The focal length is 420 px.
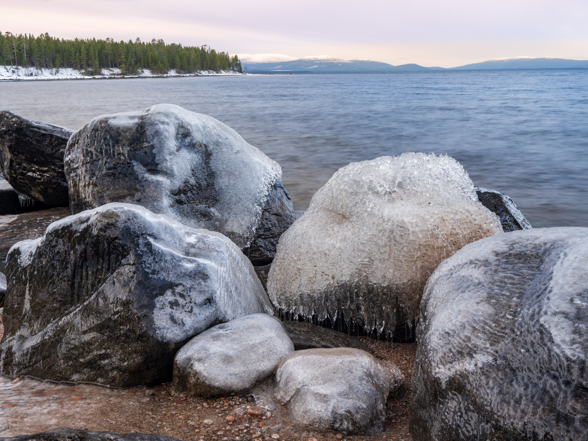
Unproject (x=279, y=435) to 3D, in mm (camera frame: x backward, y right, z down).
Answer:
(-1997, -68, 1035)

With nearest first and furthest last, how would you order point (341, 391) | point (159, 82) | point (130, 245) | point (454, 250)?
point (341, 391)
point (130, 245)
point (454, 250)
point (159, 82)

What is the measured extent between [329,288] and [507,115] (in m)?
19.4

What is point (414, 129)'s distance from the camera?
16813mm

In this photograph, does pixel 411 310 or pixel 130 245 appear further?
pixel 411 310

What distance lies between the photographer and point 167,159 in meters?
4.23

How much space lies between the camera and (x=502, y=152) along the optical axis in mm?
11980

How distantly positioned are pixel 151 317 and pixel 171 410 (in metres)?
0.51

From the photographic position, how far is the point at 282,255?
3.51 m

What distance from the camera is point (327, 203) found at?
3.50m

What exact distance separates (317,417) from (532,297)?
44.7 inches

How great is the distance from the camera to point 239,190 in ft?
15.0

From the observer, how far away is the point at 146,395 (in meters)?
2.32

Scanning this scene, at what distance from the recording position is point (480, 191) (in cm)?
493

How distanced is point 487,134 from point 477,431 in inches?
594

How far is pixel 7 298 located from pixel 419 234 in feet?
9.32

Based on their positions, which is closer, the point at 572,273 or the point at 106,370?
the point at 572,273

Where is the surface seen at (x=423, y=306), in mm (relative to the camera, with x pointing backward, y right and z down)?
(-2360, 742, 490)

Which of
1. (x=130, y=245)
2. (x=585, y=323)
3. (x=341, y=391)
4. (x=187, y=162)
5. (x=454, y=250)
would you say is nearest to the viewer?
(x=585, y=323)

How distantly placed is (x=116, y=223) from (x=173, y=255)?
38cm

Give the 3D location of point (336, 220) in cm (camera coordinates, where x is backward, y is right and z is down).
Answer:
(-332, 34, 0)

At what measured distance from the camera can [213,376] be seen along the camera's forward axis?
2.24 metres

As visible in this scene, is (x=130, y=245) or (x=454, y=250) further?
(x=454, y=250)
